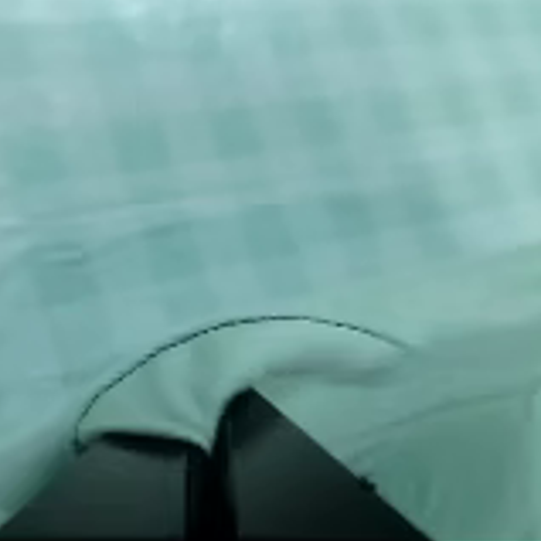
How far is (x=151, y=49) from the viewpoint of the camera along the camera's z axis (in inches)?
22.48

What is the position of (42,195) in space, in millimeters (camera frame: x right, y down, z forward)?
(-143, -47, 506)

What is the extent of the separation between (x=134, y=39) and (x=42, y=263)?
179mm

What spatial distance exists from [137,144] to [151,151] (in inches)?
0.41

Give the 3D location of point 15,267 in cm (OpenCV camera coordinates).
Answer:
(-15.4, -0.2, 48.6)

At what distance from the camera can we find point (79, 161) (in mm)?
524

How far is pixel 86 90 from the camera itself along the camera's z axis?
539 millimetres

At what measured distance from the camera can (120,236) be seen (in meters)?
0.524

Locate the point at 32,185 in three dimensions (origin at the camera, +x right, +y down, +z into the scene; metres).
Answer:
(-0.149, -0.053, 0.504)

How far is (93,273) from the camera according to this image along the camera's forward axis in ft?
1.668

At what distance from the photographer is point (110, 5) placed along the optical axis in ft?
1.853

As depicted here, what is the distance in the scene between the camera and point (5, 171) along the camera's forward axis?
49.8 cm

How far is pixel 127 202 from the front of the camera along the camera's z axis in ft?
1.746

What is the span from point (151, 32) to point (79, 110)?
8.6 cm

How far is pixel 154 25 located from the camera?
1.894 ft
